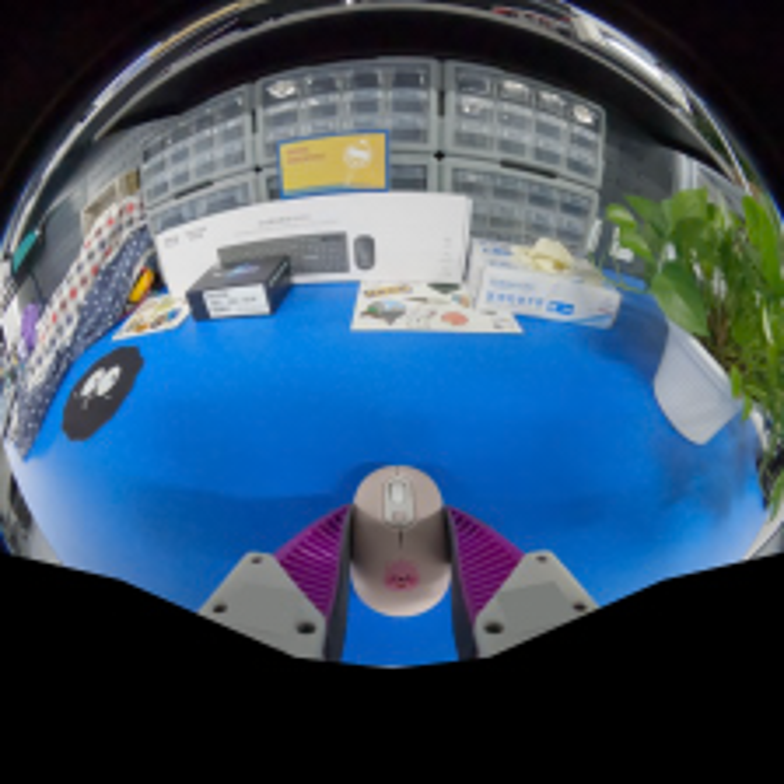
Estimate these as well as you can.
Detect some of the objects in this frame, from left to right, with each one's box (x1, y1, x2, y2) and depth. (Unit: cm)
sticker sheet: [112, 294, 189, 340], 43.0 cm
clear plastic drawer cabinet: [147, 172, 259, 234], 38.5 cm
white keyboard box: [154, 192, 472, 298], 39.2 cm
small black box: [186, 256, 290, 322], 35.6 cm
yellow card: [280, 130, 388, 200], 31.7 cm
sticker sheet: [350, 280, 525, 332], 39.4 cm
clear plastic drawer cabinet: [441, 158, 598, 256], 40.3 cm
blue white glove box: [469, 242, 620, 329], 35.7 cm

